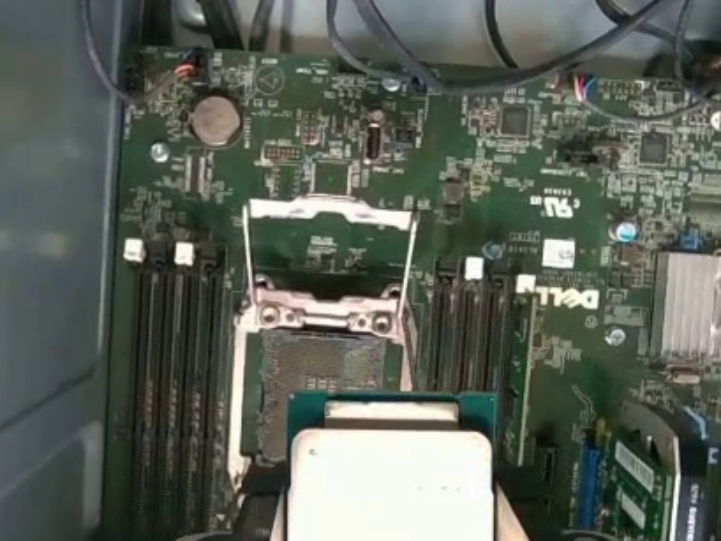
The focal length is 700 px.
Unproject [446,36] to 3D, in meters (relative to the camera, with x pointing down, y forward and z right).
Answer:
(-0.101, 0.296, 0.037)

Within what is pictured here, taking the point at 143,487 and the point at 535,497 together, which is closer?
the point at 535,497

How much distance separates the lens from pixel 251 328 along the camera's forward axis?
0.295 metres

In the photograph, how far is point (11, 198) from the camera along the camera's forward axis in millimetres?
208

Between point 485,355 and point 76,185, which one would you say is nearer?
point 76,185

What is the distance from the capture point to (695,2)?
0.947 feet

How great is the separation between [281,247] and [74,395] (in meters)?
0.099

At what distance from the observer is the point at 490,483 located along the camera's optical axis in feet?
0.475

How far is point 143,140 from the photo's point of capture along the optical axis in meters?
0.290

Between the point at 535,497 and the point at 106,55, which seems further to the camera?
the point at 106,55

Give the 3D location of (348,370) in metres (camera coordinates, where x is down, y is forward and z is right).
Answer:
(0.042, 0.296, -0.005)

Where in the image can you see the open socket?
(321, 379)

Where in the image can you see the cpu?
(390, 526)

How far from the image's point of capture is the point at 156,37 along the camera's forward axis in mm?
299

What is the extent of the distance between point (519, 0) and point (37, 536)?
0.285 metres

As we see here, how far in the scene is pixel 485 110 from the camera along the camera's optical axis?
0.943 feet

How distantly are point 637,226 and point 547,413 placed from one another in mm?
87

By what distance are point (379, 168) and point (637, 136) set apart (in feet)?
0.354

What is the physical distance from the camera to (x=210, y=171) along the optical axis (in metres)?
0.291
